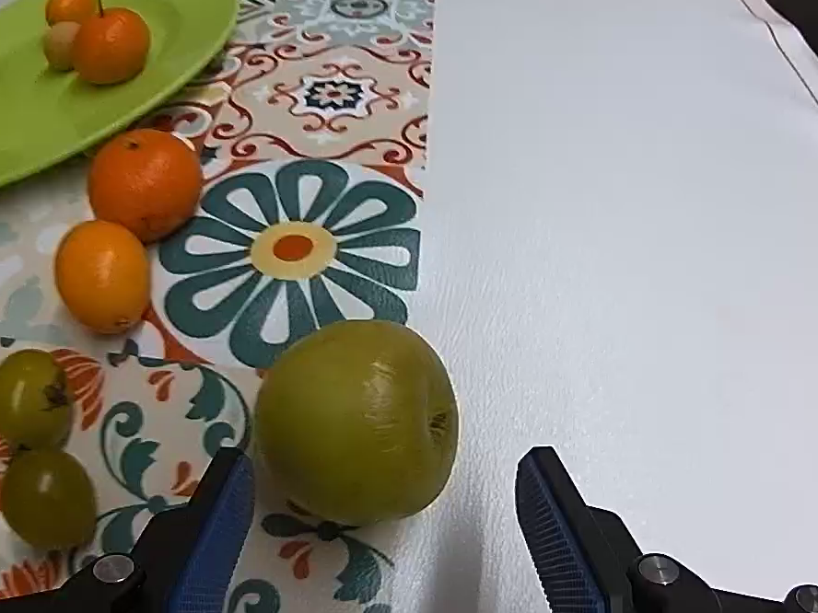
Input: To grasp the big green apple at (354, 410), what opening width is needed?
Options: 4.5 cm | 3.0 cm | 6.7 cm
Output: 4.5 cm
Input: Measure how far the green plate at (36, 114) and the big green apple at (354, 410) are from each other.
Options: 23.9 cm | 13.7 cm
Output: 23.9 cm
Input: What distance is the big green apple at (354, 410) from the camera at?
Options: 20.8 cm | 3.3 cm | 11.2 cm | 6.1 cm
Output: 11.2 cm
